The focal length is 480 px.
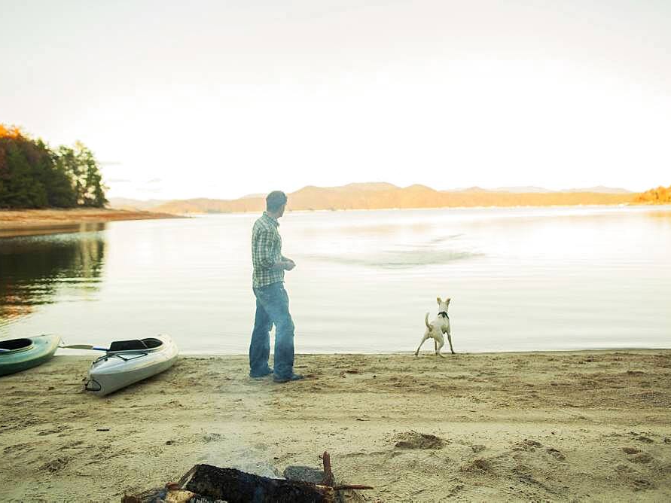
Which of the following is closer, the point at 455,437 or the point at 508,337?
the point at 455,437

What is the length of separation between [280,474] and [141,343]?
14.1ft

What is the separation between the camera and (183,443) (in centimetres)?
473

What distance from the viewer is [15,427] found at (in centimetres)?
525

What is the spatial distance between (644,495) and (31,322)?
13501 millimetres

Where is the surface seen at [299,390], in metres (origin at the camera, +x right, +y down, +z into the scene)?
(-0.47, 1.83, 6.30)

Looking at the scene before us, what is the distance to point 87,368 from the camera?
304 inches

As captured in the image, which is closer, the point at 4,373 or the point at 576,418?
the point at 576,418

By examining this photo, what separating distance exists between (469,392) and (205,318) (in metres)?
8.68

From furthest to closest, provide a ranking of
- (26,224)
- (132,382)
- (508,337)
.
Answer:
(26,224)
(508,337)
(132,382)

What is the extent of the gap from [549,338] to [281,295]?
21.9 ft

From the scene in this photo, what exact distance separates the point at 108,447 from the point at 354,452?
7.94 feet

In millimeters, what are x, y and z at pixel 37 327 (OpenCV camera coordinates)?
(-7487, 1922, 11975)

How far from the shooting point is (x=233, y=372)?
23.7 ft

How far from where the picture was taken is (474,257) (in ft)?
92.8

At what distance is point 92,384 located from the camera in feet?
20.3

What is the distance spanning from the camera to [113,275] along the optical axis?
22.8 meters

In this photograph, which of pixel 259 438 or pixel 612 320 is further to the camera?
pixel 612 320

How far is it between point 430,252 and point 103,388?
89.8 feet

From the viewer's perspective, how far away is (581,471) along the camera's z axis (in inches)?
163

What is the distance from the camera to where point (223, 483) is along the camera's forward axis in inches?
126

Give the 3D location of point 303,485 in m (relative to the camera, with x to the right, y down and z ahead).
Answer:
(-0.22, 1.61, 3.30)

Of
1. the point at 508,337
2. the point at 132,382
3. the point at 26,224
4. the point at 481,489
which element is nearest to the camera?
the point at 481,489
